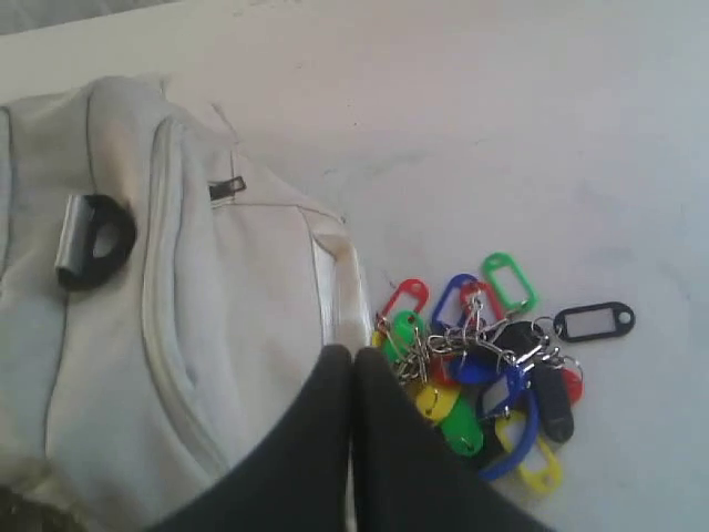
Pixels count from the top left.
The key tags at pixel <487, 371> — depth? Round it.

It's about 34 cm away.

What's the length of the vector from the key tags at pixel <487, 371> to the spot at <208, 512>? Round it.

I get 30 cm.

As seen in the photo, which lies farther from the camera: the spot at <208, 512> or the spot at <479, 320>?

The spot at <479, 320> lies farther out.

